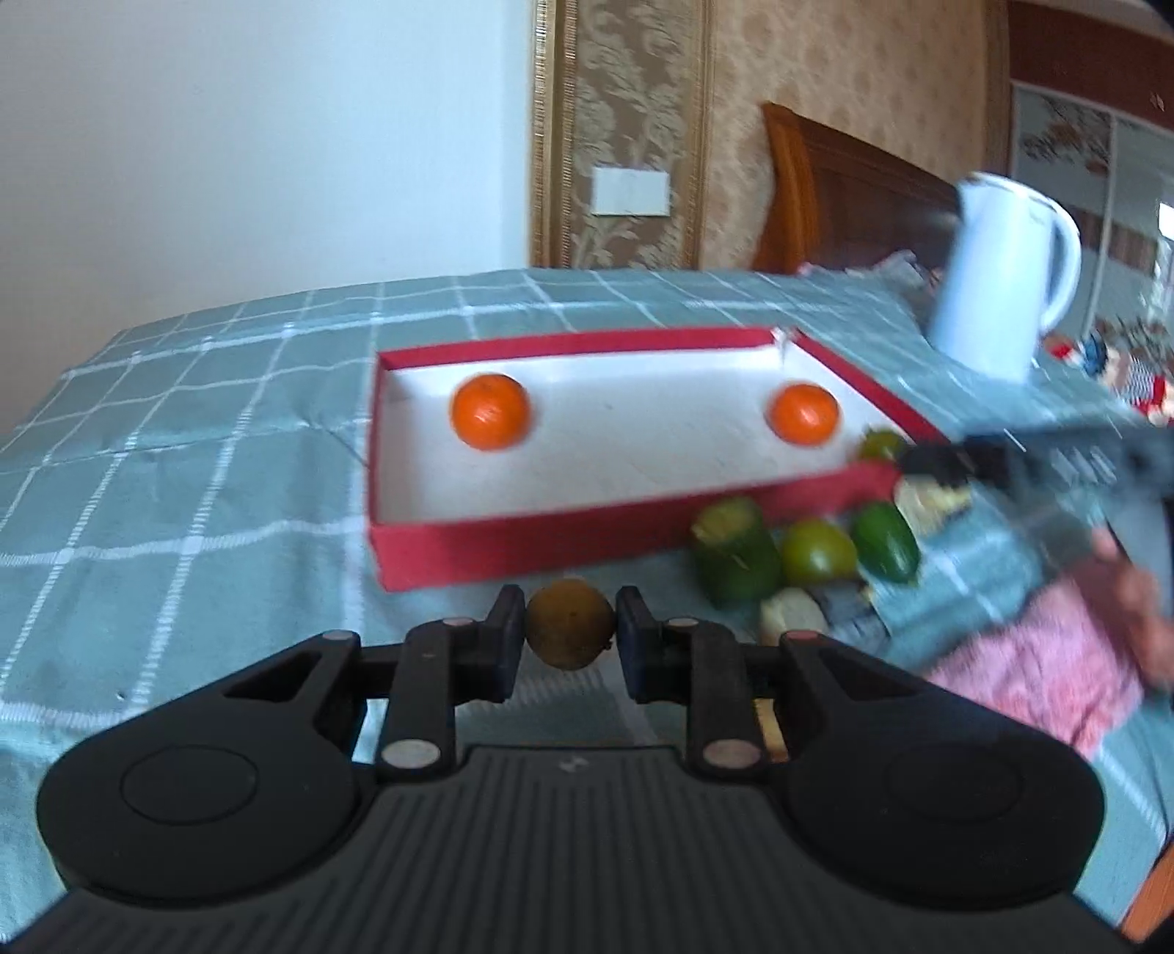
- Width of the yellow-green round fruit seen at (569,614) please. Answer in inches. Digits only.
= 0.9
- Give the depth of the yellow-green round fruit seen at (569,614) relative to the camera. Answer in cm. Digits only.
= 12.9
